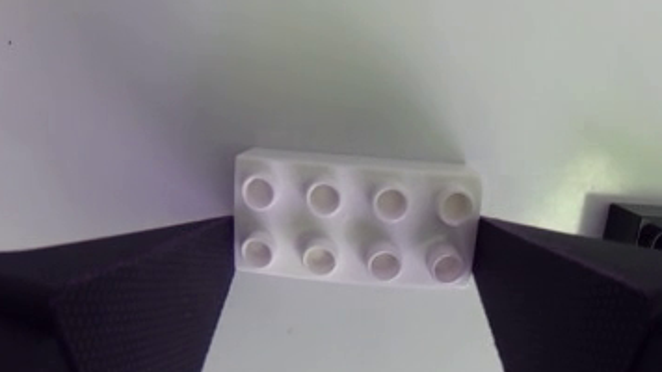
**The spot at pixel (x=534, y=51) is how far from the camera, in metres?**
0.110 metres

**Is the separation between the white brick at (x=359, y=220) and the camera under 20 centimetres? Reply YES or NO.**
YES

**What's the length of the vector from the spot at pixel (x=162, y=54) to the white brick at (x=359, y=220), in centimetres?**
7.8 centimetres

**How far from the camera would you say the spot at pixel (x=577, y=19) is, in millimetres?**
107 millimetres

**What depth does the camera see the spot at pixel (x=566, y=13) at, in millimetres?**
107 millimetres

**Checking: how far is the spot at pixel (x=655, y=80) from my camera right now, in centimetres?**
10.8 centimetres

